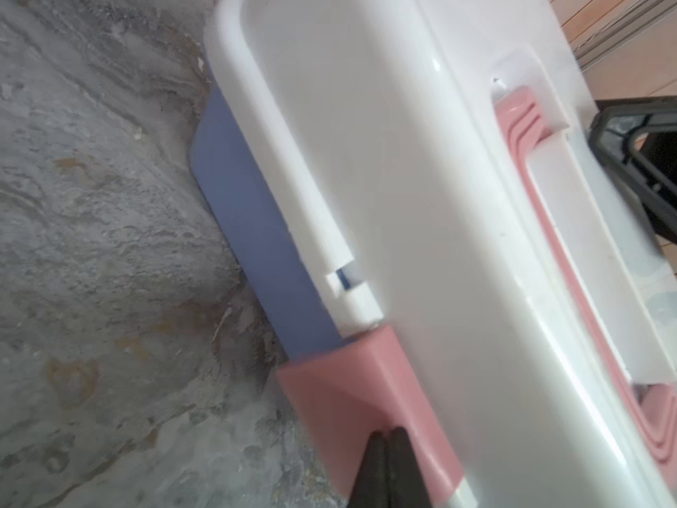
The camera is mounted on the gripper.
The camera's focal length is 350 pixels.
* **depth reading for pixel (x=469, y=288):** 84 mm
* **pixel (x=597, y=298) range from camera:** 117 mm
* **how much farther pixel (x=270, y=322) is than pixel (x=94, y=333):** 34 mm
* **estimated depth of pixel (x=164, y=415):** 145 mm
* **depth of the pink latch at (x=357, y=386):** 100 mm
